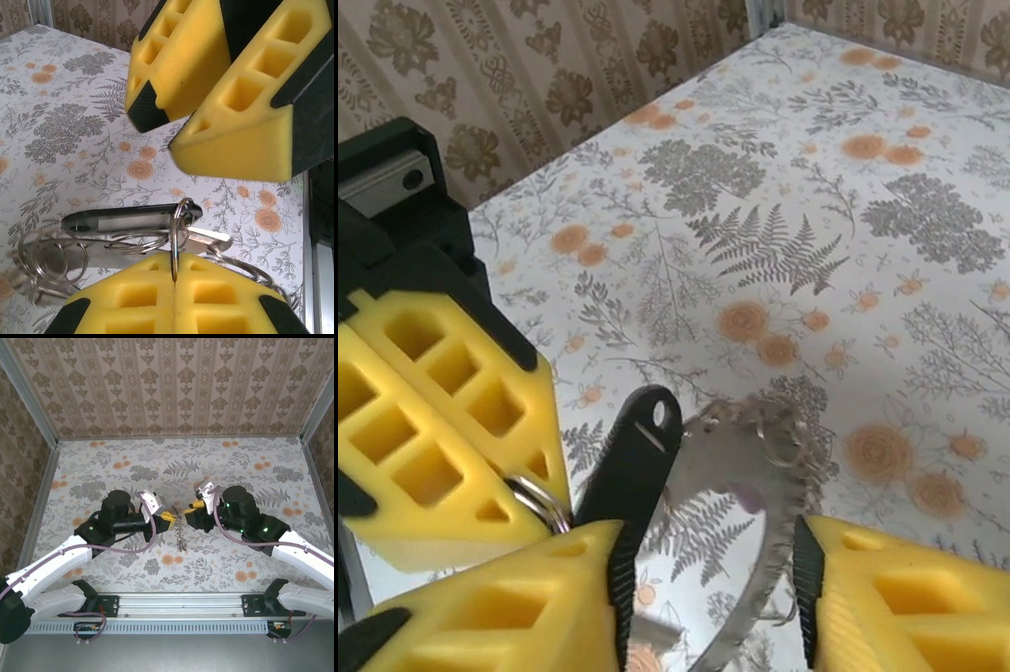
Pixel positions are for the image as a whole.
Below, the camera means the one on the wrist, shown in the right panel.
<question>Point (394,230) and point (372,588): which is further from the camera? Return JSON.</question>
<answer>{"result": "point (372,588)"}</answer>
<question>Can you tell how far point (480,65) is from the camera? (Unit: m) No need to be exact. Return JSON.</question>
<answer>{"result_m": 0.63}</answer>
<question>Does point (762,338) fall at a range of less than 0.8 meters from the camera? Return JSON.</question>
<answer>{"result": true}</answer>
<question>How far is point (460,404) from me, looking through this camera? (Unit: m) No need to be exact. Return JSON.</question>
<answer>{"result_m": 0.12}</answer>
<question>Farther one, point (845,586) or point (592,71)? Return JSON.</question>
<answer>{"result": "point (592,71)"}</answer>
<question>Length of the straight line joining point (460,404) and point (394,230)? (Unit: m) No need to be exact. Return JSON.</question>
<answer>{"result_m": 0.07}</answer>
